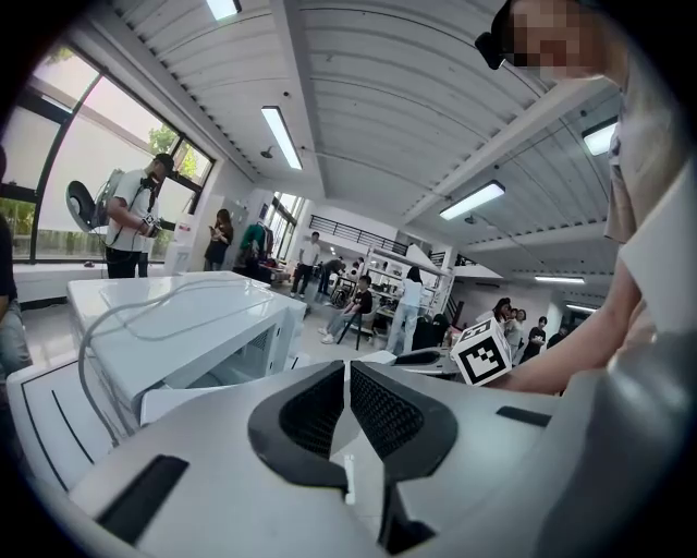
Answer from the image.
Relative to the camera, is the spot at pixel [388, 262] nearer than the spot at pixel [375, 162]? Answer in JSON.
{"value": false}

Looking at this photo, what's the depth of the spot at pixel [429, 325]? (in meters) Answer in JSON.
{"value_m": 3.19}

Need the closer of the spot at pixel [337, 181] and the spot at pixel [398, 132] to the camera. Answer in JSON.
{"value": "spot at pixel [398, 132]"}

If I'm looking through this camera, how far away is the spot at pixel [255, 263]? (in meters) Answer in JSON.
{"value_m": 4.01}

